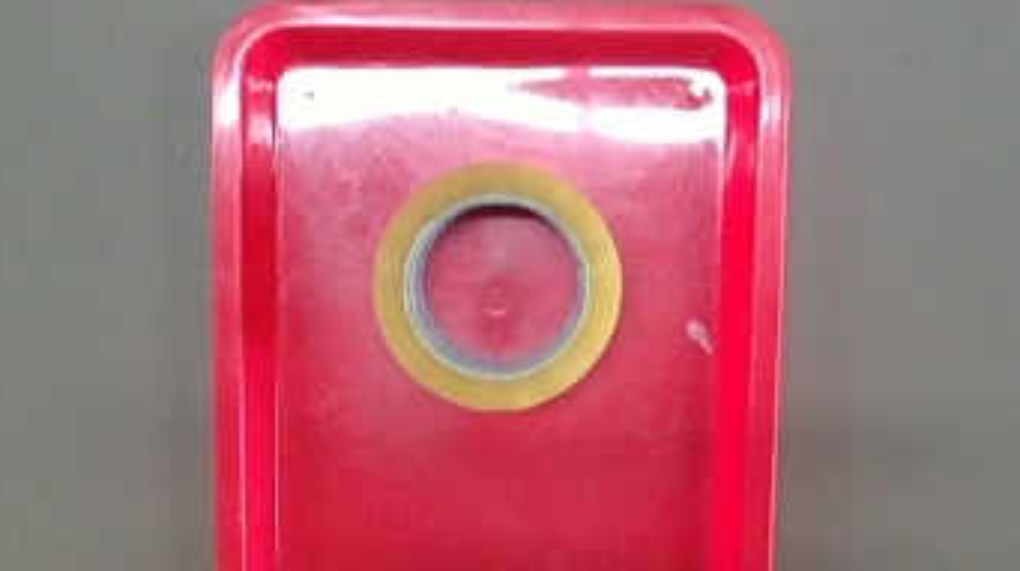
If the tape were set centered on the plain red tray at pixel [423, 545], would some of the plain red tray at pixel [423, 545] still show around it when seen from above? yes
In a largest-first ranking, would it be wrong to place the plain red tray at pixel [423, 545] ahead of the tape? no
